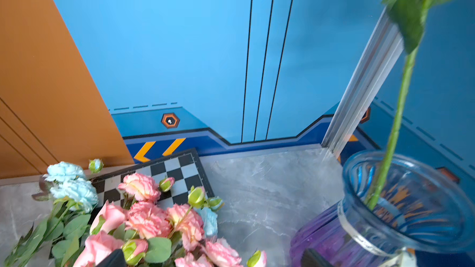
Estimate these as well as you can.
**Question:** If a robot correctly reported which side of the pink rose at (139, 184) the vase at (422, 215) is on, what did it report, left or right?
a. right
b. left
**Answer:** a.

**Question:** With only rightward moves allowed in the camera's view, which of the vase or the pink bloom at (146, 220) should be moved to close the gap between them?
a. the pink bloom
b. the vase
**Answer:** a.

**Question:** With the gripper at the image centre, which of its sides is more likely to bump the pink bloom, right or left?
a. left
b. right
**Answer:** a.

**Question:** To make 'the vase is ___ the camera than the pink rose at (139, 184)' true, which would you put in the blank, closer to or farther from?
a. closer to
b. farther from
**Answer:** a.

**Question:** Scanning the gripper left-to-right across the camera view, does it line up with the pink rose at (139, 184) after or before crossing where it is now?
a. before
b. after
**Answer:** a.

